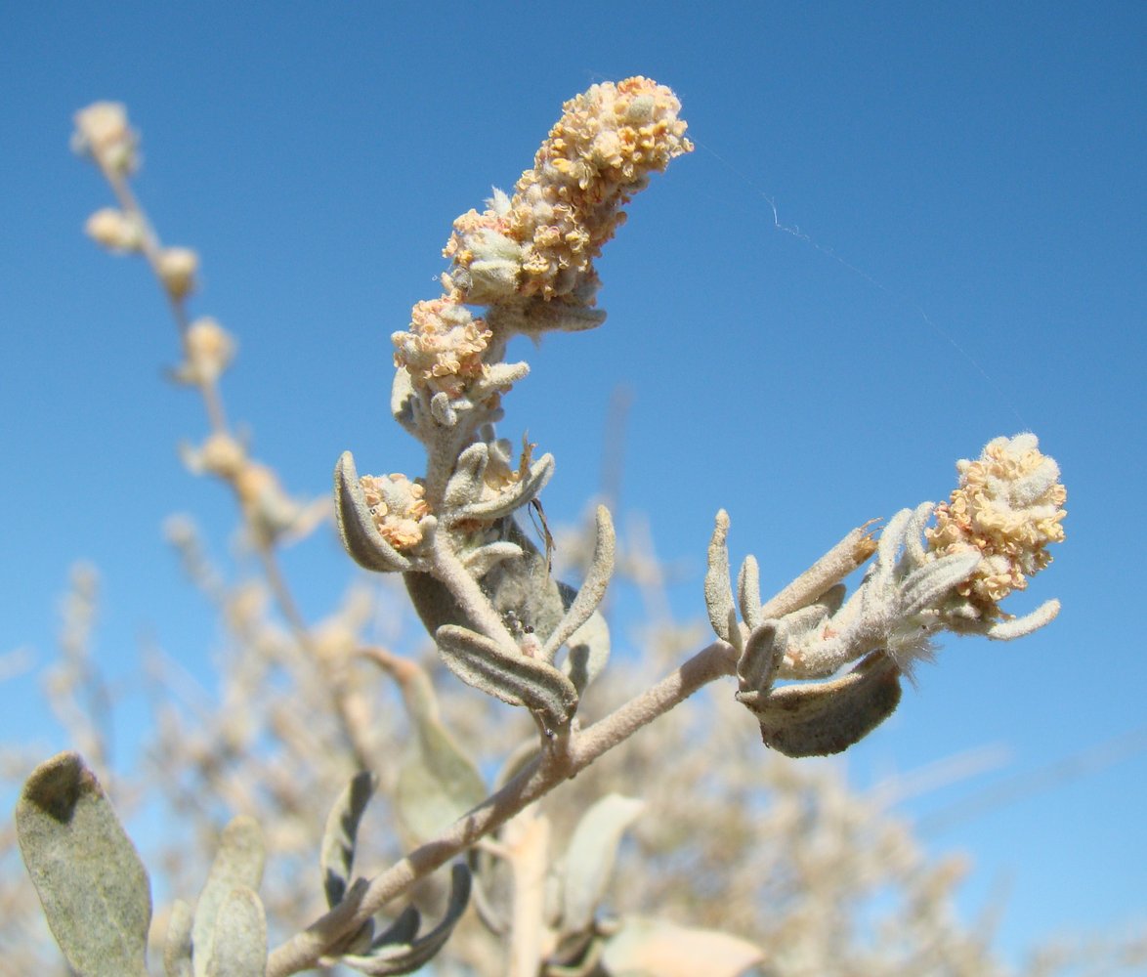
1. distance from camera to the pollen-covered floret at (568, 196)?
10.6 cm
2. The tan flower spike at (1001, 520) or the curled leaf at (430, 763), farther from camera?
The curled leaf
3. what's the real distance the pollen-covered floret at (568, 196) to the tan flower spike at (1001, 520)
3.3 cm
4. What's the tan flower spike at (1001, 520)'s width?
0.8 cm
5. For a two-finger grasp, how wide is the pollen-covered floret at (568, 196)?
0.7 cm
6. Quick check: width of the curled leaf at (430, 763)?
0.6 cm
